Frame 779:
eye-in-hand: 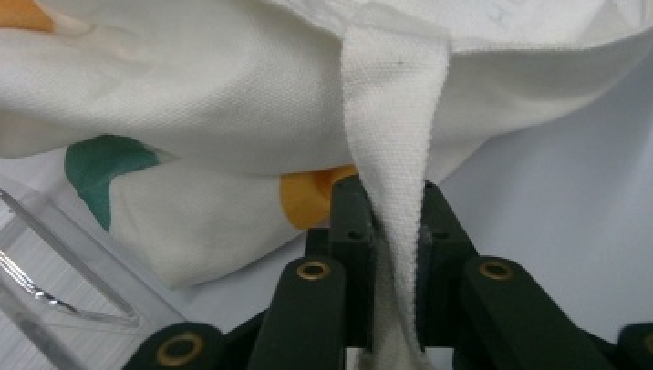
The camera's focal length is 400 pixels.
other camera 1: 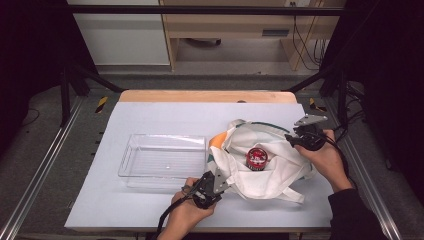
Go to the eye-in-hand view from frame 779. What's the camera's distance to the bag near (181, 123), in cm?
Looking through the camera, the bag near (181, 123) is about 8.2 cm away.
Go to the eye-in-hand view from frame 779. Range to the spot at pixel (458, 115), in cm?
Relative to the camera, the spot at pixel (458, 115) sits at a depth of 10.1 cm.
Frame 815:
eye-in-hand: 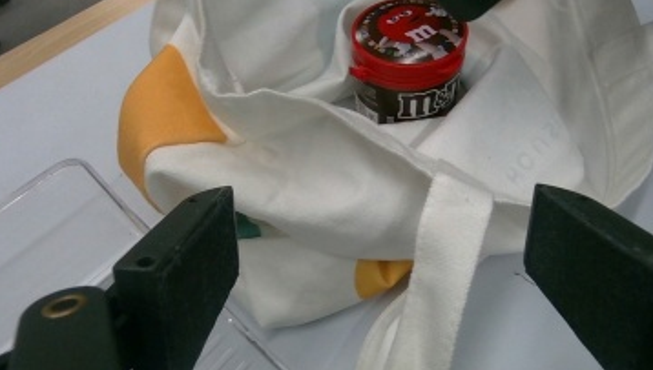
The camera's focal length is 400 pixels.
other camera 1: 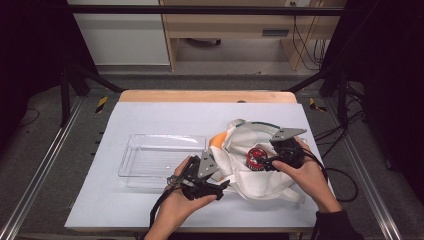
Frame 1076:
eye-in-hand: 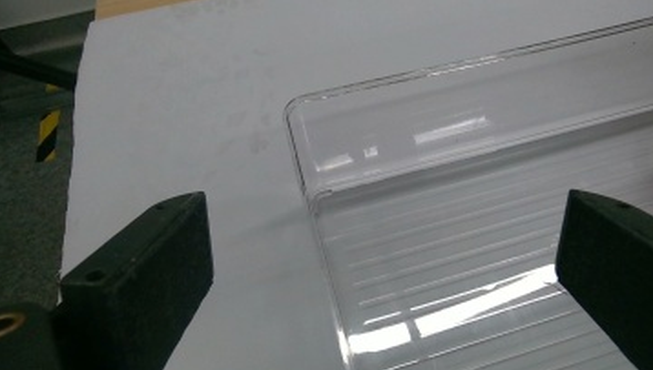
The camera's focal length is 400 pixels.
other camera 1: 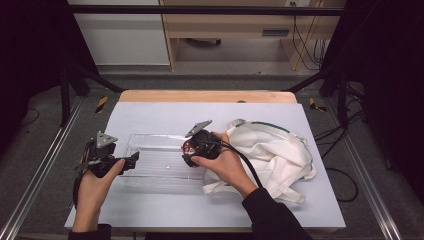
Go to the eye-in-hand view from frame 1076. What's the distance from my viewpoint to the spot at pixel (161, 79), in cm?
The estimated depth of the spot at pixel (161, 79) from the camera is 30.0 cm.
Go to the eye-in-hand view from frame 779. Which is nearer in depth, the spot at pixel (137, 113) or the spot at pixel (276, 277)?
Between the spot at pixel (137, 113) and the spot at pixel (276, 277), the one more in the foreground is the spot at pixel (137, 113).
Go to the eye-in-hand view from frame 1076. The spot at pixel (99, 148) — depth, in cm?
The spot at pixel (99, 148) sits 26.8 cm from the camera.
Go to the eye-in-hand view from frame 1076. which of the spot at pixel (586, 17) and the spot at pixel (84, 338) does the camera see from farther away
Of the spot at pixel (586, 17) and the spot at pixel (84, 338), the camera is farther from the spot at pixel (586, 17).
